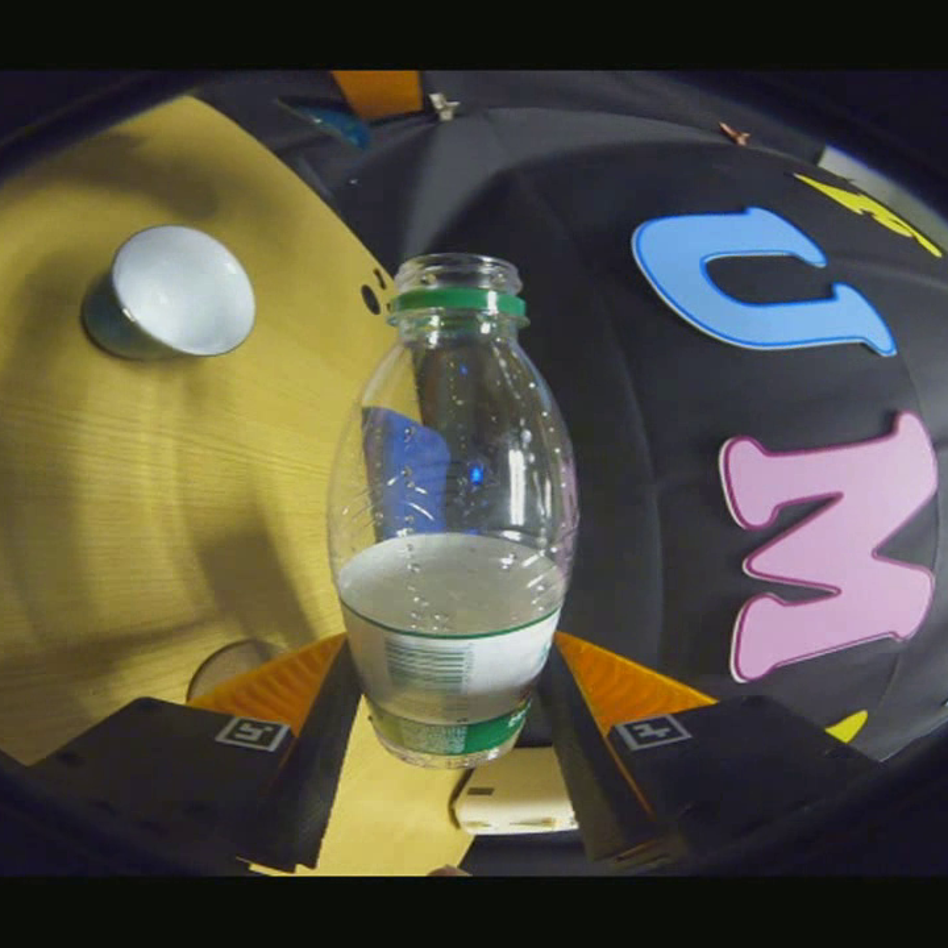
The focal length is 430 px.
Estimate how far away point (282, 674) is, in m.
0.111
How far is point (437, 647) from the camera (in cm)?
9.9
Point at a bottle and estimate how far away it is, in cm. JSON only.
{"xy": [454, 456], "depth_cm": 9.0}
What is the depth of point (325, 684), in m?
0.109
